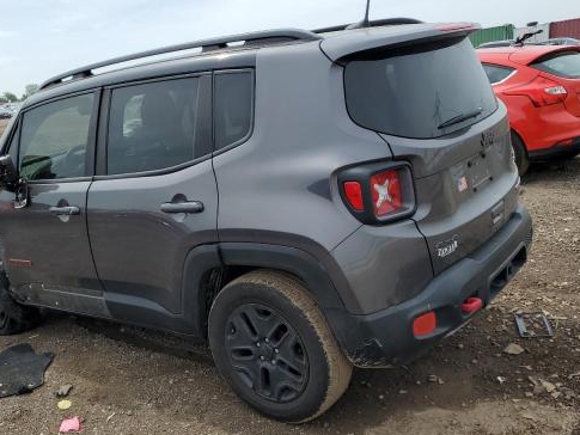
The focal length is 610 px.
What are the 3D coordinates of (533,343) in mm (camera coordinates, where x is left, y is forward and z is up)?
(-1413, 3599, -733)

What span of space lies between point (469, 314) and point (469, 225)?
0.41 metres

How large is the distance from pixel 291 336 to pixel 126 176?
4.16ft

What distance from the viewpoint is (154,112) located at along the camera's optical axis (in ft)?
10.6

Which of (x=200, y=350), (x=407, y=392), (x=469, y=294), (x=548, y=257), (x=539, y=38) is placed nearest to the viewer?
(x=469, y=294)

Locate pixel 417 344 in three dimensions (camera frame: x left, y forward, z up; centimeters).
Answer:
(-55, 263, -54)

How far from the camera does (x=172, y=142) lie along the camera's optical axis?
311 cm

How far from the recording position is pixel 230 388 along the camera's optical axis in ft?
11.2

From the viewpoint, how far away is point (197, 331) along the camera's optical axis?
3.19 metres

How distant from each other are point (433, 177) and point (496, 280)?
0.71 meters

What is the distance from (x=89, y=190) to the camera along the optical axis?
11.2 ft

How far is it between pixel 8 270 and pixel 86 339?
0.73 m

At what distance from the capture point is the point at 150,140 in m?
3.21

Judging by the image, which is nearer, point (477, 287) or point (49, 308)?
point (477, 287)

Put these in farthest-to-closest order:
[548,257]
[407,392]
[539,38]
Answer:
[539,38]
[548,257]
[407,392]

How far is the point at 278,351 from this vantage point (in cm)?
288

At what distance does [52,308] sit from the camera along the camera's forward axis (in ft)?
13.2

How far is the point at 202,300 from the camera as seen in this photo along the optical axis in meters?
3.09

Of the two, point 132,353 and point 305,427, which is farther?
point 132,353

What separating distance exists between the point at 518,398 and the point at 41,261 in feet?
9.58

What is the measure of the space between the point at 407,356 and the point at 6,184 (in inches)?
110

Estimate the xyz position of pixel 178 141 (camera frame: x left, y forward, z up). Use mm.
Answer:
(565, 3084, 385)

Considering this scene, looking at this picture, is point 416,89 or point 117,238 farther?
point 117,238
